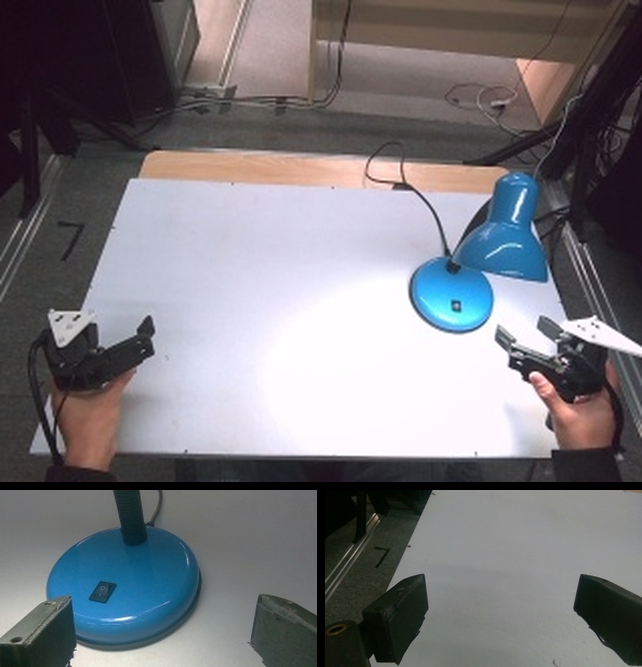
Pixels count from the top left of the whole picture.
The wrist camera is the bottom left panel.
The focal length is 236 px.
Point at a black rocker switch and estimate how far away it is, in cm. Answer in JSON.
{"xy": [103, 590], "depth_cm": 18.8}
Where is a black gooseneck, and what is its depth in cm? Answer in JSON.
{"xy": [128, 507], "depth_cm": 19.9}
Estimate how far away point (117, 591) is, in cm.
18.8
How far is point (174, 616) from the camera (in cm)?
18.1
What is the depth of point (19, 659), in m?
0.067
